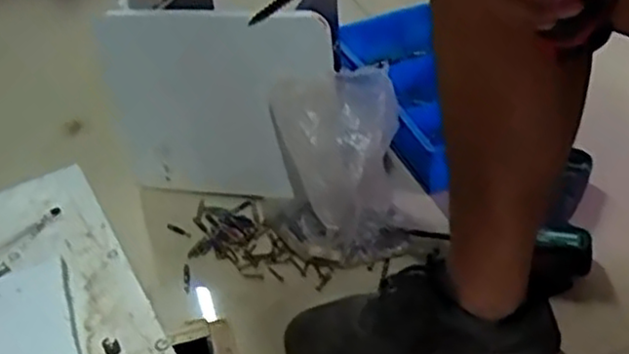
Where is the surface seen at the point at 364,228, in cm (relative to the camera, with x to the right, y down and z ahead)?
(6.2, 6.4, 90.5)

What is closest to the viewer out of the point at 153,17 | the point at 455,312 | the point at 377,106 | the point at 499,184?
the point at 499,184

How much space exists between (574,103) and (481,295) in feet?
0.68

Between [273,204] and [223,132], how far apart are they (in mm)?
166

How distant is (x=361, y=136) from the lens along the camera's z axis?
0.85 m

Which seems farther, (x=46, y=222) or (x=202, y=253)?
(x=202, y=253)

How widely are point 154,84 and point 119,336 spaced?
49.6cm

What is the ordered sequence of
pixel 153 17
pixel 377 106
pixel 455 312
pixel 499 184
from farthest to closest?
pixel 153 17 → pixel 377 106 → pixel 455 312 → pixel 499 184

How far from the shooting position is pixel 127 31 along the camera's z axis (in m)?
0.94

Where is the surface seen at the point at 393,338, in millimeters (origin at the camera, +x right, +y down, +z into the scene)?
(80, 163, 730)

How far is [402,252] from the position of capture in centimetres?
90.4

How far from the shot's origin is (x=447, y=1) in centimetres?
56.9

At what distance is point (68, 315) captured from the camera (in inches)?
23.79

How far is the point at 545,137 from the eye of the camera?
23.91 inches

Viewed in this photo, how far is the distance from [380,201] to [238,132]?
30.7 centimetres

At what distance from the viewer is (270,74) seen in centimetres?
118.1

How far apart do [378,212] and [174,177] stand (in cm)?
30.2

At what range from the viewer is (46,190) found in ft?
2.34

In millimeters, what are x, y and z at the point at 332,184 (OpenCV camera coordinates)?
(22, 10, 891)

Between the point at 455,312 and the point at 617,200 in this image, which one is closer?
the point at 455,312

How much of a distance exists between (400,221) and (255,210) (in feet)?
0.64

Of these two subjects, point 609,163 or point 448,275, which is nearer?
point 448,275

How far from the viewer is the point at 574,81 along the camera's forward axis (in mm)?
575
